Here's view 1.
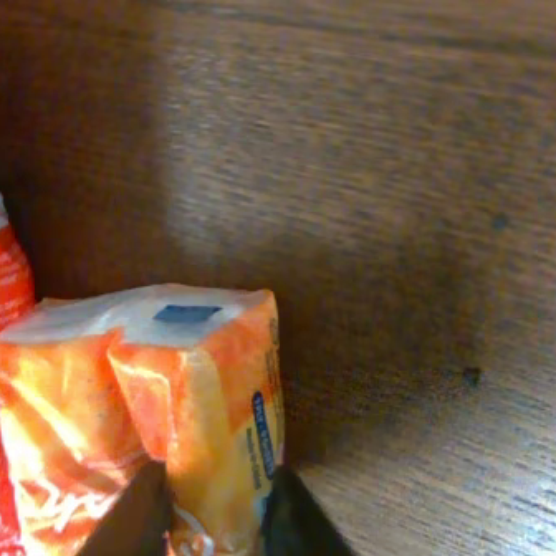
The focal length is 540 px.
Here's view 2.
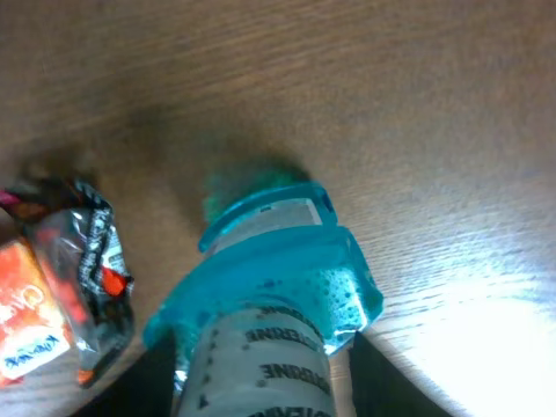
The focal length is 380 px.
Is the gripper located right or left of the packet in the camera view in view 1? right
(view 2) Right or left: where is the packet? left
